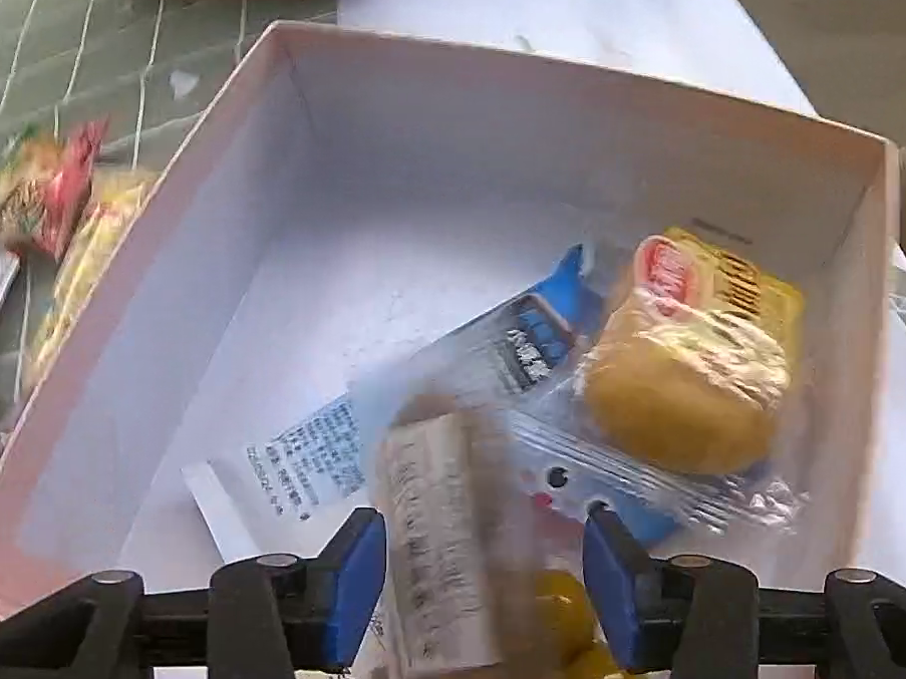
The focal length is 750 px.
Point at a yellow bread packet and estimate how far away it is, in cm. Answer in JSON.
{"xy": [691, 366], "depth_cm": 17.8}
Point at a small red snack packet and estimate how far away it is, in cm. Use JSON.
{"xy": [39, 190], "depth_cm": 27.5}
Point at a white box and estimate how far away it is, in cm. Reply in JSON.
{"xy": [362, 190], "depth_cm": 26.6}
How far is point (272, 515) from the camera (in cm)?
20.4
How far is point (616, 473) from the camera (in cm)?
20.0
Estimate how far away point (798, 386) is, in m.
0.184
